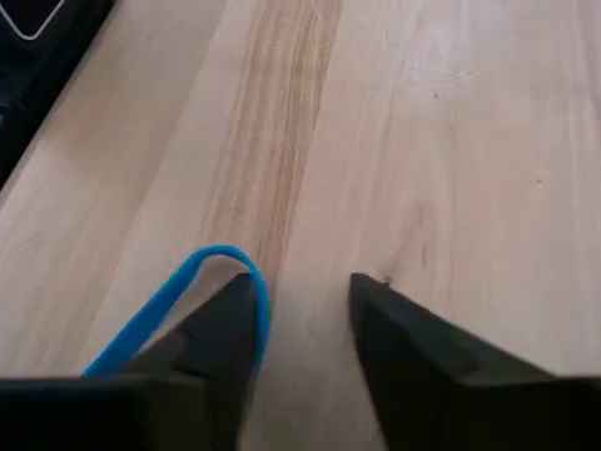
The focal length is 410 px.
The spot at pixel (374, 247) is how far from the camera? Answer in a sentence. From where the picture was taken, the spot at pixel (374, 247) is about 107 millimeters away.
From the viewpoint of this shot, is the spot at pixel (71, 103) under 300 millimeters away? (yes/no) Yes
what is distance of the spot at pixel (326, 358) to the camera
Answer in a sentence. The spot at pixel (326, 358) appears at a camera distance of 95 millimeters.
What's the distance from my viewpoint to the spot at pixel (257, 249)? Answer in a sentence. The camera sees the spot at pixel (257, 249) at a depth of 104 millimeters.
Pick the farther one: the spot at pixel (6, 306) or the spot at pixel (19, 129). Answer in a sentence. Of the spot at pixel (6, 306) and the spot at pixel (19, 129), the one with the larger depth is the spot at pixel (19, 129).
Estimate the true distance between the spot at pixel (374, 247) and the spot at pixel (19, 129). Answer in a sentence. Taking depth into account, the spot at pixel (374, 247) and the spot at pixel (19, 129) are 110 millimeters apart.
